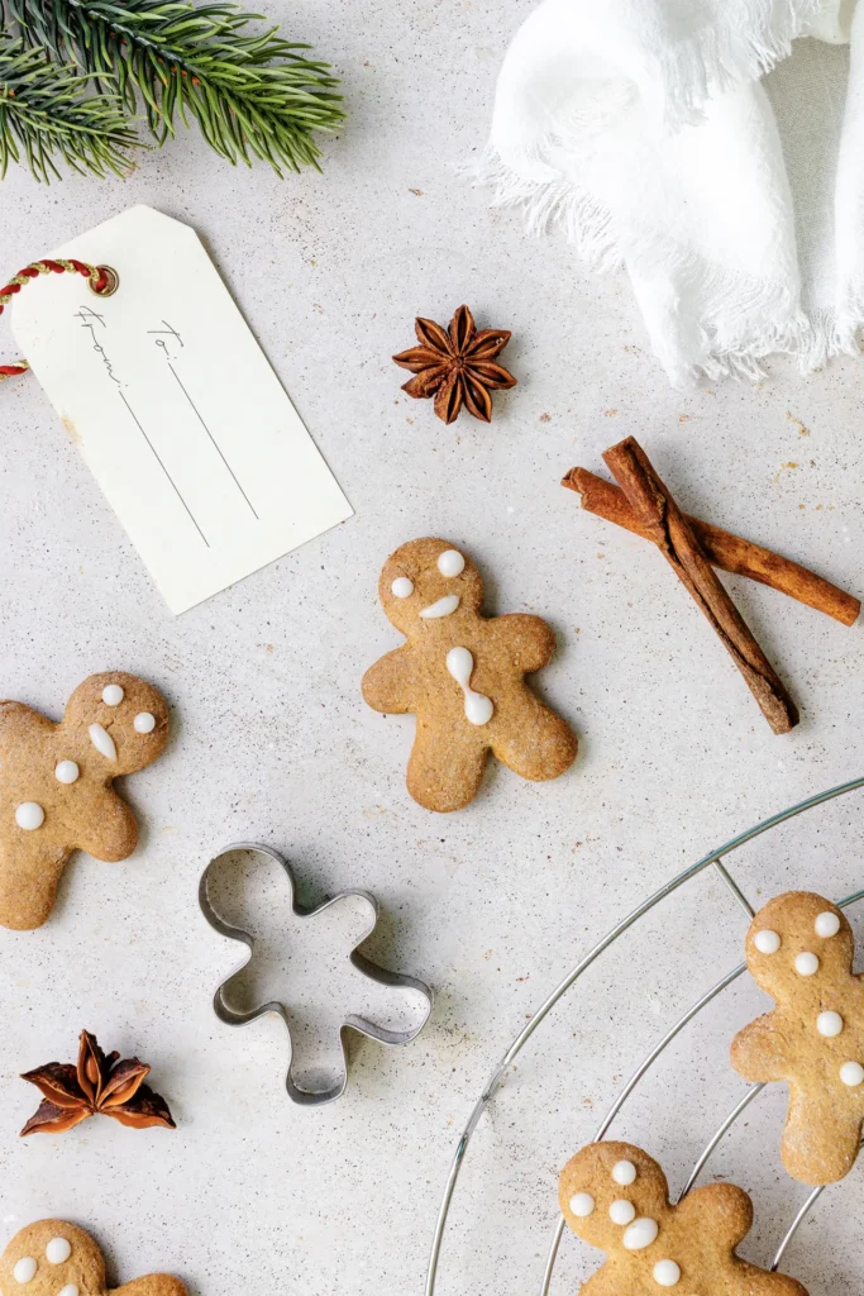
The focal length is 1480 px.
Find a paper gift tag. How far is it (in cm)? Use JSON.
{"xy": [176, 409], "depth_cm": 36.3}
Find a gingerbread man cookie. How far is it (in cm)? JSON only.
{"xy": [462, 680], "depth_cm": 35.0}
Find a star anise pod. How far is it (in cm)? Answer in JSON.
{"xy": [95, 1091], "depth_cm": 35.7}
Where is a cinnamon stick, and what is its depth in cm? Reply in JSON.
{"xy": [700, 577], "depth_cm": 34.8}
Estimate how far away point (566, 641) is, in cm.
36.1
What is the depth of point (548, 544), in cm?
36.1
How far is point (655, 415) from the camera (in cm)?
35.9
